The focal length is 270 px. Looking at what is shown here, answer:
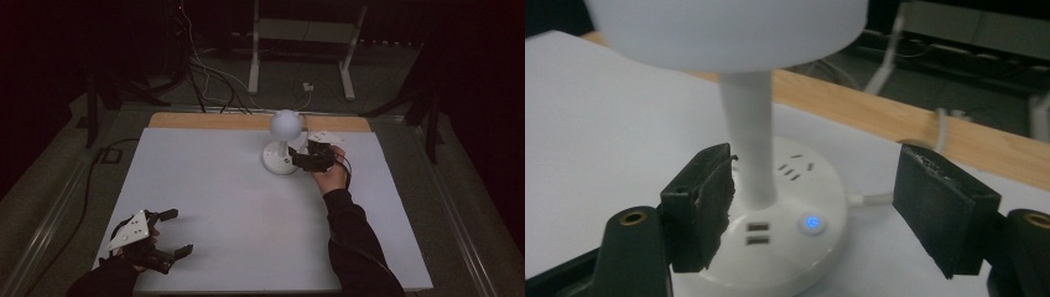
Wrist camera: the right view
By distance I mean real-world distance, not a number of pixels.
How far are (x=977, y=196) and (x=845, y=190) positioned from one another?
0.12 m

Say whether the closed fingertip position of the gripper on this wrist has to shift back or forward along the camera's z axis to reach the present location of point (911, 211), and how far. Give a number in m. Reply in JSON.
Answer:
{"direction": "back", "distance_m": 0.024}

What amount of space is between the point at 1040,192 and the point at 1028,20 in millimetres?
1459

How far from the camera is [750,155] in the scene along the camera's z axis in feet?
0.39

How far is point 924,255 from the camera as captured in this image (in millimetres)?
179

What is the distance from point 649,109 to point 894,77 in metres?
1.55

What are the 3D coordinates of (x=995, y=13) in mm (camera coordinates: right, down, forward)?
(980, -635, 1253)

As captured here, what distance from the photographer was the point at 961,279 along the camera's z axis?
0.17 metres

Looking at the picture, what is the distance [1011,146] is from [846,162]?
193 millimetres

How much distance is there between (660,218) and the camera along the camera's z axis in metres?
0.07

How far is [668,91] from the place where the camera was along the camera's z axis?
12.17 inches

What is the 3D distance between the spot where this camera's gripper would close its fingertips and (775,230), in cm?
6.4

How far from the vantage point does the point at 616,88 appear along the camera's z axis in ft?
1.03

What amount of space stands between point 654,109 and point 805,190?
201 millimetres

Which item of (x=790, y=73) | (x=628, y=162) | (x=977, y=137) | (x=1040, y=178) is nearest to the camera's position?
(x=628, y=162)

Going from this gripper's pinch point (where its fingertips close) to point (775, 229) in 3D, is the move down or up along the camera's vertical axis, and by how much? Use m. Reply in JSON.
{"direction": "down", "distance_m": 0.041}

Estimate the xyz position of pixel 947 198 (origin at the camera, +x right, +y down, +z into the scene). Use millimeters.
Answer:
(44, 14, 73)

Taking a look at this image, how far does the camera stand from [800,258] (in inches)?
5.80

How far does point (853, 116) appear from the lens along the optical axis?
31.7 cm

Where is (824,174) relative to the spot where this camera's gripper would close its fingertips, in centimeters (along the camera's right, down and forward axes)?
(1.8, 1.1, 7.7)

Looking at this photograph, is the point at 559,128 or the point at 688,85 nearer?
the point at 559,128

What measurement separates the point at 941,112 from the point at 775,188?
22.4cm

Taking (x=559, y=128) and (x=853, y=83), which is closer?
(x=559, y=128)

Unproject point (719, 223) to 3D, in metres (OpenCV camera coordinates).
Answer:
(-0.021, 0.023, 0.081)

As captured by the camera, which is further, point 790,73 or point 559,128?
point 790,73

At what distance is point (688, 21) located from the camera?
63 millimetres

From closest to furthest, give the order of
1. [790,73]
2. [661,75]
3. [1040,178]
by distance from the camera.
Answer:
[1040,178] < [661,75] < [790,73]
